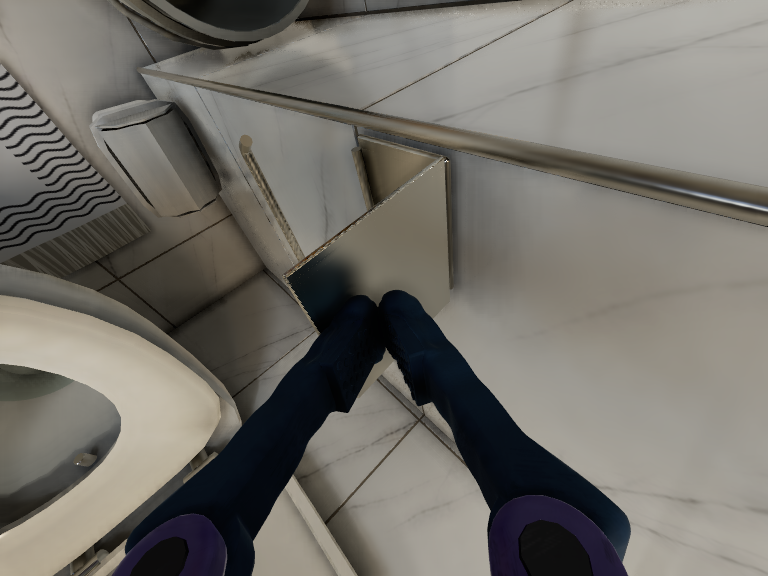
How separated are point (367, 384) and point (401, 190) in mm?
107

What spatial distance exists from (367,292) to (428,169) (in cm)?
5.8

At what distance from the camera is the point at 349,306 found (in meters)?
0.120

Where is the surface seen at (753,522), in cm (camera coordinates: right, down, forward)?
(17.1, 10.9, 14.2)

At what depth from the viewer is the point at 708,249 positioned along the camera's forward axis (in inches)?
3.61

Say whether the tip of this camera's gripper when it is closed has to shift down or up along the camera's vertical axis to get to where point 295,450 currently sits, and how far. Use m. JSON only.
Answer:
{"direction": "down", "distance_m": 0.031}

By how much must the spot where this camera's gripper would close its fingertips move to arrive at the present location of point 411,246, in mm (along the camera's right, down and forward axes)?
(13, -34, 10)

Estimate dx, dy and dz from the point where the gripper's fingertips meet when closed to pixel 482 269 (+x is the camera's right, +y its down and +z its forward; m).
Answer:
(0.056, -0.025, 0.040)

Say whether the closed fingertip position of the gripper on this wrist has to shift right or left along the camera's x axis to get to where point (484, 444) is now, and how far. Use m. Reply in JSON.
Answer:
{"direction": "right", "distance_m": 0.022}

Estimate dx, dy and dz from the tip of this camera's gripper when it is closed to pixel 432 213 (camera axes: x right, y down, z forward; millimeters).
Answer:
(23, -49, 11)

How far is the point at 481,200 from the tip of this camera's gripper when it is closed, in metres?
0.073

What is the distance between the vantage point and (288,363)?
25.36 inches

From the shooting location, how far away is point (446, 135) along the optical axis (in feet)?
0.441

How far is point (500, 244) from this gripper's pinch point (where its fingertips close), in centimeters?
7.1

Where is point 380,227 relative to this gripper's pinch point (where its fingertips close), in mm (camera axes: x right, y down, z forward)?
(-1, -38, -12)

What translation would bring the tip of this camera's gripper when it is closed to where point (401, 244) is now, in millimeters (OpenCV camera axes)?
(8, -34, 3)

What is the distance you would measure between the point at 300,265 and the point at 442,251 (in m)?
0.090

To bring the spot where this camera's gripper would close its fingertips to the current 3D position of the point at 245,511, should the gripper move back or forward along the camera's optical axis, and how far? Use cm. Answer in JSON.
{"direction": "back", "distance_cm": 6.6}

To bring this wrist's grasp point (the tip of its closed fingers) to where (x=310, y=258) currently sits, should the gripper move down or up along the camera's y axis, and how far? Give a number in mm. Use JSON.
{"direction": "up", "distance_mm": 24}

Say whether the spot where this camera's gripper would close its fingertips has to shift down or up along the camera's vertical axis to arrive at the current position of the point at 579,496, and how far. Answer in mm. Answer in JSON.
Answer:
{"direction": "down", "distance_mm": 22}
